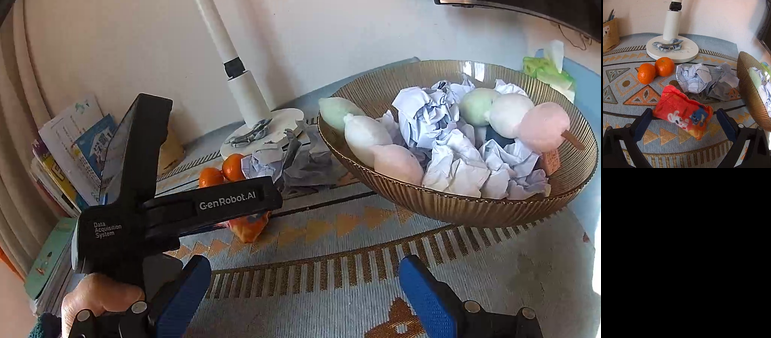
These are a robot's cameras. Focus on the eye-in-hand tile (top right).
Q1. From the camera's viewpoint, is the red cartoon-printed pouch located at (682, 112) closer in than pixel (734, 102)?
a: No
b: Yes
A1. b: Yes

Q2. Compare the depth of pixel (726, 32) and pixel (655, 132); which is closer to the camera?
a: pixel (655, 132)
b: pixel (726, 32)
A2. a: pixel (655, 132)

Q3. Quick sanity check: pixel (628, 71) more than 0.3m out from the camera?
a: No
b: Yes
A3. a: No

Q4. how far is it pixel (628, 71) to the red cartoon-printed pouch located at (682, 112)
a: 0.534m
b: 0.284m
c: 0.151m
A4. c: 0.151m

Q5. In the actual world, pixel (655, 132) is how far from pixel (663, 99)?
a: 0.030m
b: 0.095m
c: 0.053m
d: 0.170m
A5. c: 0.053m

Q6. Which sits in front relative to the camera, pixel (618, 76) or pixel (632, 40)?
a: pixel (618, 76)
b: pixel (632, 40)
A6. a: pixel (618, 76)

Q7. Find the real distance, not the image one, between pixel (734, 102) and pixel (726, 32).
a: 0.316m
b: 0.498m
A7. a: 0.316m

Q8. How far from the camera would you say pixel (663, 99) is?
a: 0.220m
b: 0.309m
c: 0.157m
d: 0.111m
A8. d: 0.111m

